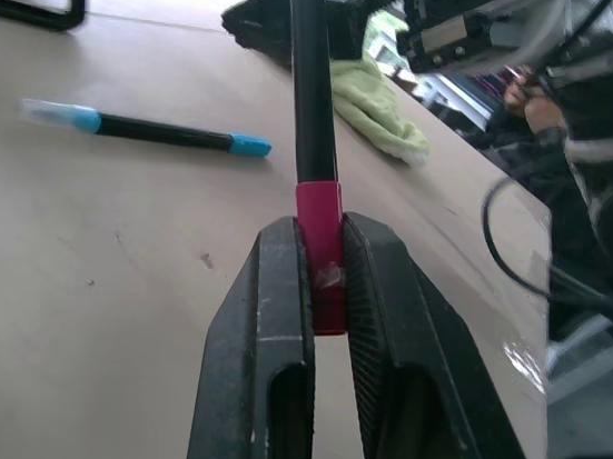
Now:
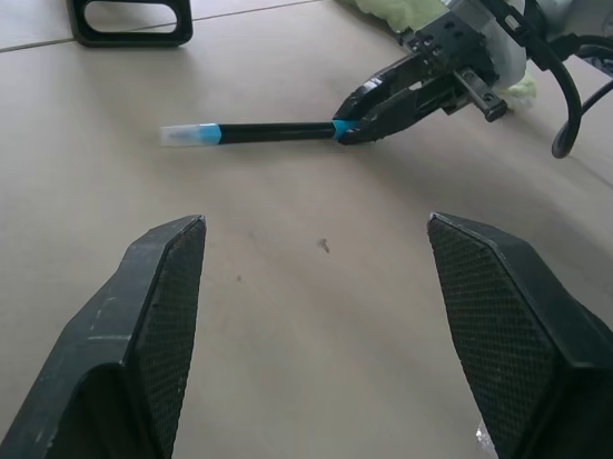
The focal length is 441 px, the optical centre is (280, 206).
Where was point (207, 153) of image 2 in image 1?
[78, 141]
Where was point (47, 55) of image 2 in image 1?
out of view
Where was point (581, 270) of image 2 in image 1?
[467, 317]
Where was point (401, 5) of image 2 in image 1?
hidden
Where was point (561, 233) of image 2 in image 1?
[449, 281]
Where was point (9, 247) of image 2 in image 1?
out of view
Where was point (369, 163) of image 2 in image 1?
[267, 186]
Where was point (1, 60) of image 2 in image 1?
out of view
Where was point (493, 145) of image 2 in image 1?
[388, 192]
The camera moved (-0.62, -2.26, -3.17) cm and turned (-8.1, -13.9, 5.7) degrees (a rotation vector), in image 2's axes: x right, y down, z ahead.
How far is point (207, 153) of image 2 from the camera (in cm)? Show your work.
Same point in image 1: (78, 141)
Lens distortion: small
Without the rotation = (78, 141) rotated by (8.1, 13.9, -5.7) degrees = (185, 98)
Disparity in y = 98 - 153 = -55 px
Pixels from centre = 98 - 206 = -108 px
Depth = (focal length × move down - pixels from centre × move ahead) / disparity = (441 × (-2.26) - (-108) × (-3.17)) / (-55) = (-996.66 - 342.36) / (-55) = -1339.02 / (-55) = 24.3 cm
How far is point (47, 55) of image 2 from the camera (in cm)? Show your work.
Same point in image 1: out of view, so can't triangulate
Depth ≈ 25.7 cm
